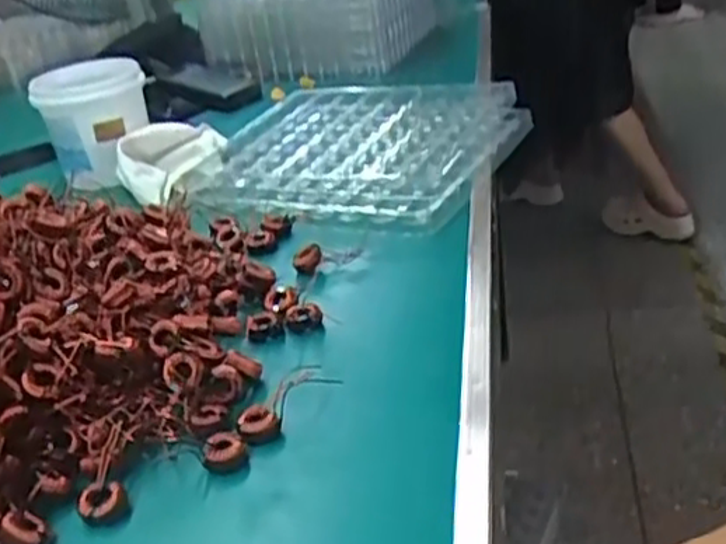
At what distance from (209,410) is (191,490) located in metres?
0.06

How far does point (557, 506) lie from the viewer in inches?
49.27

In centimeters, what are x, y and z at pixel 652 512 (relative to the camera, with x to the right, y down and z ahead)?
(46.3, 38.5, 138.9)

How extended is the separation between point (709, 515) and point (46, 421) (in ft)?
3.90

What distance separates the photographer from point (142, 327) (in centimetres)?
61.5

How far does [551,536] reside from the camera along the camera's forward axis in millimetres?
1239

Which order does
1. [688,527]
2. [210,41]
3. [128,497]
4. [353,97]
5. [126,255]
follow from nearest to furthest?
[128,497] → [126,255] → [353,97] → [210,41] → [688,527]

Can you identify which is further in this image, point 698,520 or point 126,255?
point 698,520

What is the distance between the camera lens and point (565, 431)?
1.49m

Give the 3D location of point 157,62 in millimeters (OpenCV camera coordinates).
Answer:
(-306, -313, 1319)

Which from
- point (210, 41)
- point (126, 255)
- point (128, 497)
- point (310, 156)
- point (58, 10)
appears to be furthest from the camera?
point (58, 10)

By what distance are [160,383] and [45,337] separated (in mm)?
77

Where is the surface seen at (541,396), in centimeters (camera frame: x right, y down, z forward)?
(31.2, 21.7, 152.4)

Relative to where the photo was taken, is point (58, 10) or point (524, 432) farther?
point (58, 10)

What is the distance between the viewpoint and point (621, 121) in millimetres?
2269

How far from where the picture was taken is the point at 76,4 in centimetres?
158.1

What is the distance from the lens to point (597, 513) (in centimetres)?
138.2

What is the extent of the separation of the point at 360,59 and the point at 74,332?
723 mm

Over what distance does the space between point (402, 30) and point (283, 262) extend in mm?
612

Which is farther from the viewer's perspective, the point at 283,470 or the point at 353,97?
the point at 353,97

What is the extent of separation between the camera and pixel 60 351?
1.823ft

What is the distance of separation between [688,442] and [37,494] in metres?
1.28

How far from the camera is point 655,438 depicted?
4.966 ft
